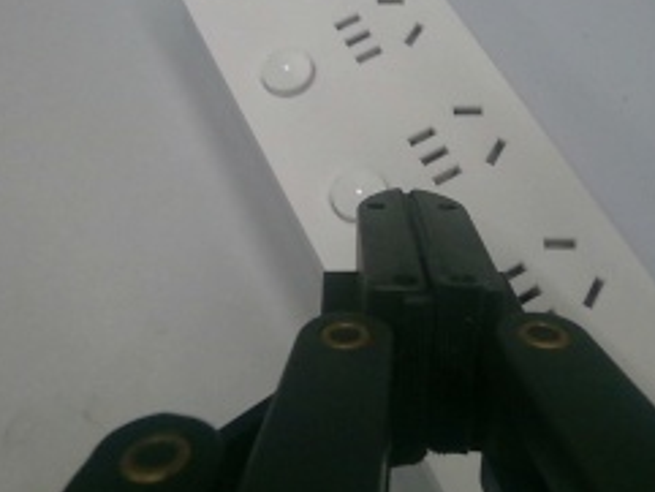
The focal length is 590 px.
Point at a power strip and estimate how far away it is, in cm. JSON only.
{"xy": [379, 104], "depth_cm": 15.6}
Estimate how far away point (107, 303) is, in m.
0.175
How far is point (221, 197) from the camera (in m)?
0.185
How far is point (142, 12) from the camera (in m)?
0.212
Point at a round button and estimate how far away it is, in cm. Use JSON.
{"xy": [289, 69], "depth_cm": 16.0}
